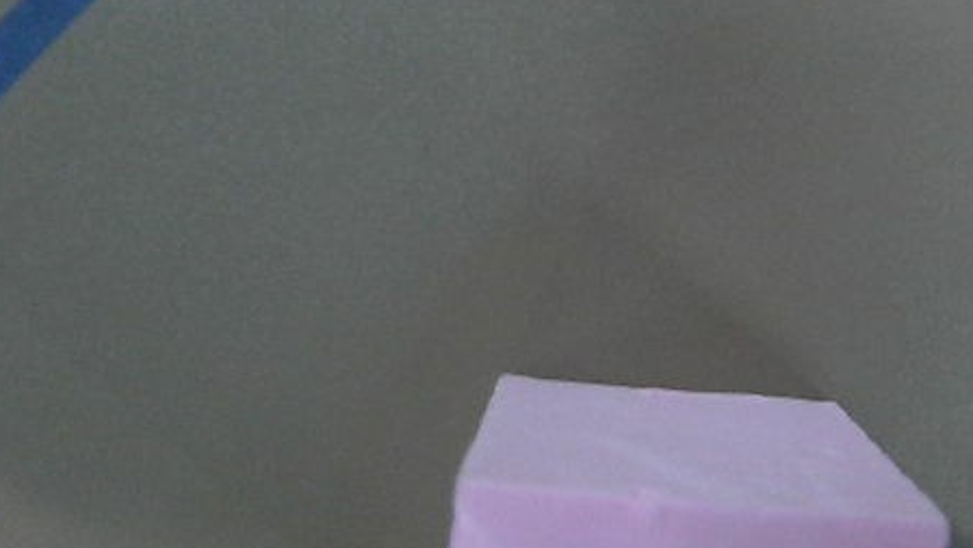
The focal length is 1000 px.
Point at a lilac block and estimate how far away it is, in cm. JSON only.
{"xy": [629, 518], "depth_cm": 12.6}
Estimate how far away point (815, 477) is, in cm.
14.1
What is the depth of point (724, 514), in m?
0.126
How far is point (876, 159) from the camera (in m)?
0.188
